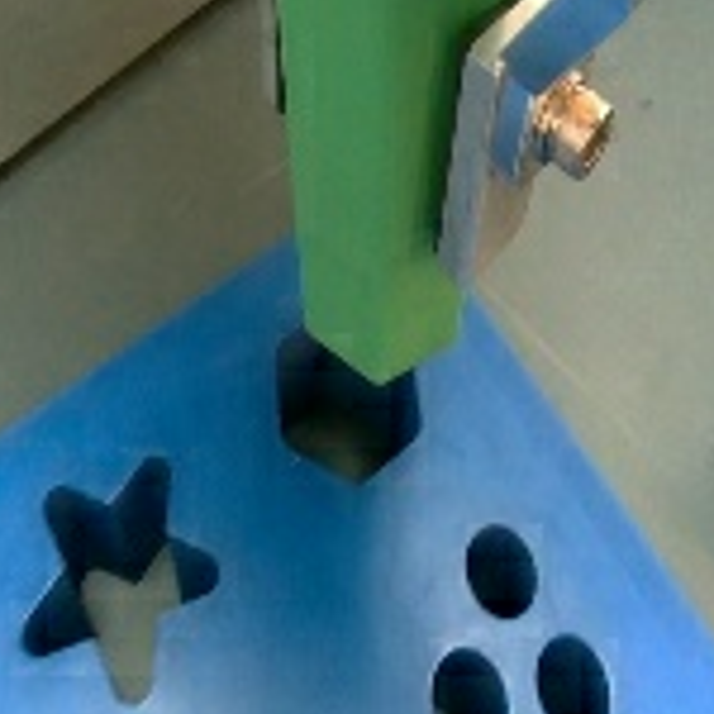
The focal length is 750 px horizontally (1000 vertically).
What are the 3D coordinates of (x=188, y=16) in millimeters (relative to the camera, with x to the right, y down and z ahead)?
(-73, -111, 316)

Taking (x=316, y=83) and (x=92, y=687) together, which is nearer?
(x=316, y=83)

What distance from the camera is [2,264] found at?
0.874 feet

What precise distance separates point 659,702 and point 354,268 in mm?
113

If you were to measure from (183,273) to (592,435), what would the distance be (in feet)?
0.508

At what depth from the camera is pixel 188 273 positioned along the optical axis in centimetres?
27.4

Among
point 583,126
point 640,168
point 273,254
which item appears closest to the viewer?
point 583,126

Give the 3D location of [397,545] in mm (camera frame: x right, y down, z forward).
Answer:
(10, 36, 193)

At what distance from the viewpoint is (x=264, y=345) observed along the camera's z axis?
211 millimetres

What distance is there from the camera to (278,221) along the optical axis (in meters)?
0.289

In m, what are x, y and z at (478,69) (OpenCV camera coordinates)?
(0.018, -0.032, 0.110)

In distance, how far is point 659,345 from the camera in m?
0.289

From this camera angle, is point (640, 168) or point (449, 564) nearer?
point (449, 564)

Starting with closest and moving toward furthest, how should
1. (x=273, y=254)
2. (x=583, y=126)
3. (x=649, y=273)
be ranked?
(x=583, y=126) → (x=273, y=254) → (x=649, y=273)

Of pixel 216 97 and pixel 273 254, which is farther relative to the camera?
pixel 216 97

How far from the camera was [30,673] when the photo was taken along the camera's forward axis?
0.559ft

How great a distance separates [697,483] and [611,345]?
4.7cm

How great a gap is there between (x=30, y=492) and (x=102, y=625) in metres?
0.051

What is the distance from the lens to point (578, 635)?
0.190 metres

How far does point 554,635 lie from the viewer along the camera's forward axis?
0.189 metres

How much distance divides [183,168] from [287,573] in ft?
0.500

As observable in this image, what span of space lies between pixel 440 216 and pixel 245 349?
0.278ft

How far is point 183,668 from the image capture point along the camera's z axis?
0.175 metres
